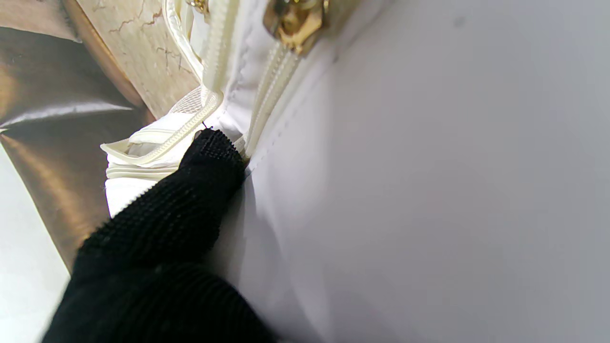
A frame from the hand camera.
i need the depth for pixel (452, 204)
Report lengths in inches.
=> approx. 2.4 in
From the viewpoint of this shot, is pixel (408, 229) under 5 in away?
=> yes
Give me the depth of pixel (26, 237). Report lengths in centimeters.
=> approx. 32.6 cm
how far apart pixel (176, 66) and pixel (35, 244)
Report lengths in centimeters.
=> approx. 29.3 cm
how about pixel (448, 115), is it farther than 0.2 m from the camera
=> no
